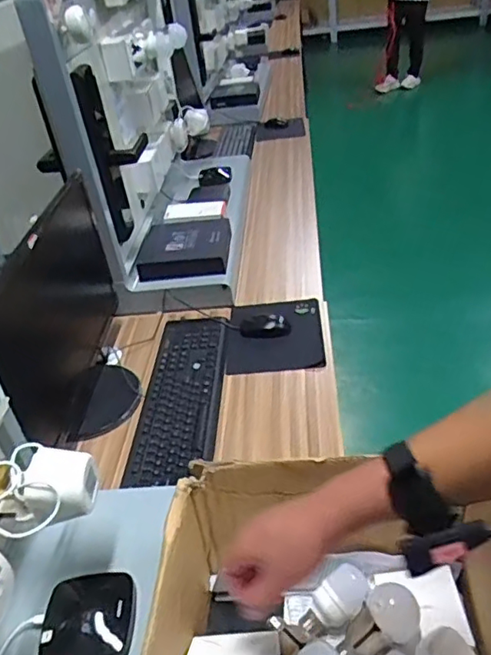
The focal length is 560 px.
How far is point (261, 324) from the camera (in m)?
1.18
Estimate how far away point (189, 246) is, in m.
1.34
